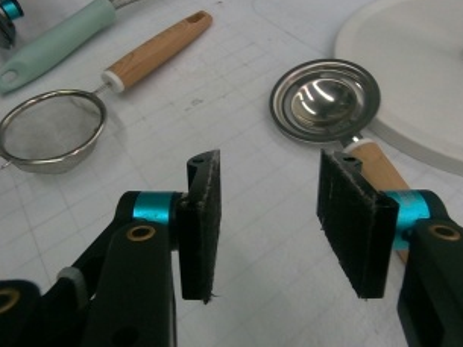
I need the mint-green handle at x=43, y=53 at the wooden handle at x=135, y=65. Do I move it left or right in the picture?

right

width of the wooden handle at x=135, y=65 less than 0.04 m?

Yes

